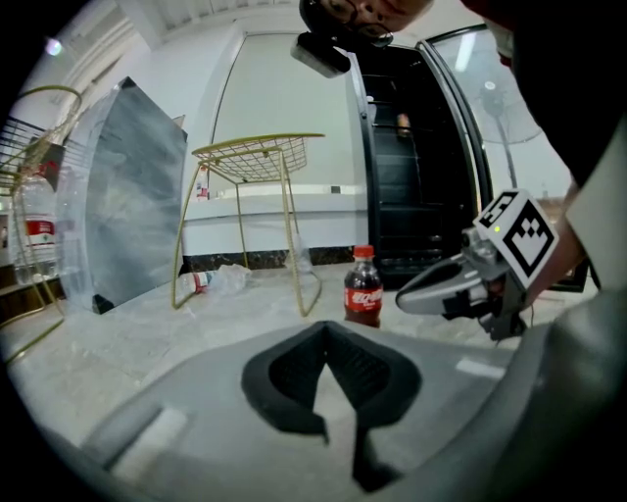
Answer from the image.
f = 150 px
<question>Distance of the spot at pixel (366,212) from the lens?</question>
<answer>Approx. 15.9 inches</answer>
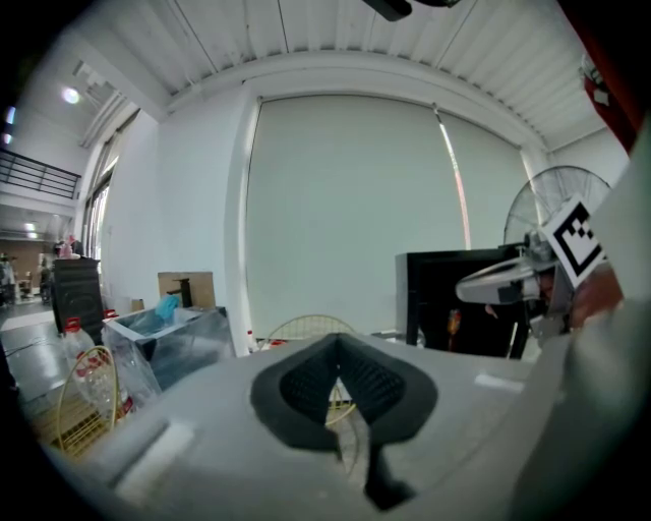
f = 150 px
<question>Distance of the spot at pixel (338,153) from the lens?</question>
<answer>Approx. 41.3 inches</answer>
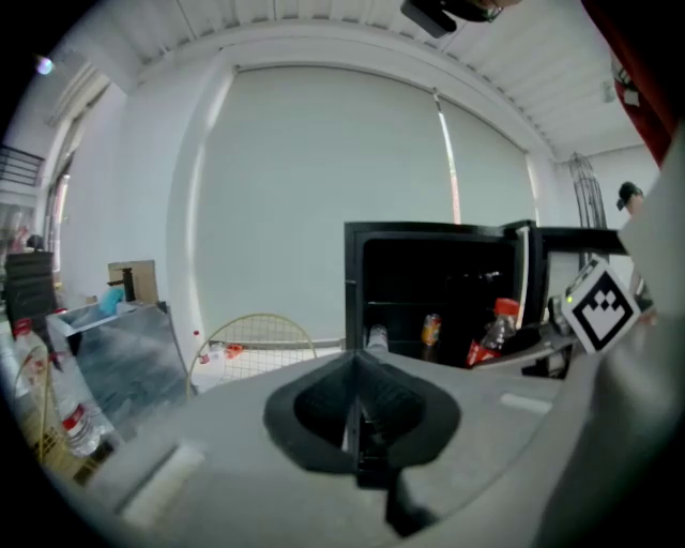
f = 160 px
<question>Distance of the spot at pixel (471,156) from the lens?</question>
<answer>Approx. 42.5 inches</answer>
